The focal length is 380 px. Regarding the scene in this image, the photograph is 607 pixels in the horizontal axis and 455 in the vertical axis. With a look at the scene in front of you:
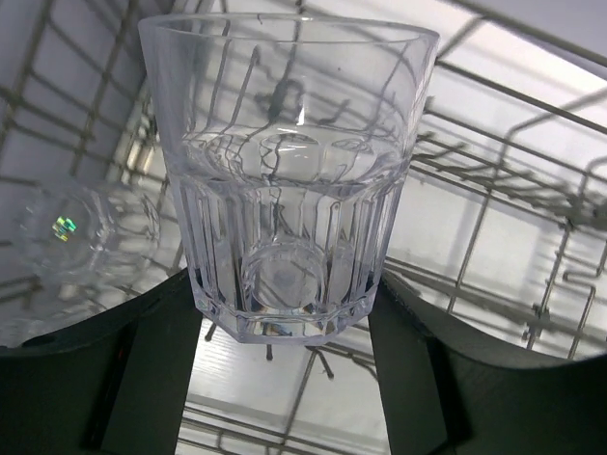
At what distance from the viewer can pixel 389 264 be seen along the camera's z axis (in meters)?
0.367

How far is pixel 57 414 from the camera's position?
0.197 ft

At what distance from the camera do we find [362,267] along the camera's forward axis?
115 mm

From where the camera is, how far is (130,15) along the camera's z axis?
274 millimetres

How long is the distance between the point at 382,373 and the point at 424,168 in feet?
0.945

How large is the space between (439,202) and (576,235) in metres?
0.164

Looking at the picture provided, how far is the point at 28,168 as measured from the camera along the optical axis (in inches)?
8.76

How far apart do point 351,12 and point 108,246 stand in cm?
30.2

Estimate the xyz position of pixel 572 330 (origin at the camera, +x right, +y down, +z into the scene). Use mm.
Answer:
(292, 111, 405)

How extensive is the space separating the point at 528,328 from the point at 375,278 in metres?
0.352

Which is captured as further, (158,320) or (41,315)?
(41,315)

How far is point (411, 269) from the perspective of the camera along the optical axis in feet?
1.211

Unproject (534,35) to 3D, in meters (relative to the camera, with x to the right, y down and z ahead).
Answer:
(0.142, -0.118, 0.230)

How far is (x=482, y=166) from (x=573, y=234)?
0.131 metres

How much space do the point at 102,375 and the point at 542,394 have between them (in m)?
0.074

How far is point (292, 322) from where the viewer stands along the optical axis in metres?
0.111

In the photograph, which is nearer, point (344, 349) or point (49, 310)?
point (49, 310)

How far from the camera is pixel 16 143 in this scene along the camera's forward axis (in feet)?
0.672

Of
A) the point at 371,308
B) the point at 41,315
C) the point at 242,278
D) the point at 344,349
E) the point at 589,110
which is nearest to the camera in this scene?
the point at 242,278

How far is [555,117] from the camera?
0.395 metres

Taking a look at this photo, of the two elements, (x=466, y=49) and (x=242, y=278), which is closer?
(x=242, y=278)

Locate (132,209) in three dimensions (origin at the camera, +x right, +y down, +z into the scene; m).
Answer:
(-0.126, -0.013, 0.277)

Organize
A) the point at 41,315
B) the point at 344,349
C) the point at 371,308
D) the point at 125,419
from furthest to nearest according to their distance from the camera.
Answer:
the point at 344,349 > the point at 41,315 > the point at 371,308 > the point at 125,419
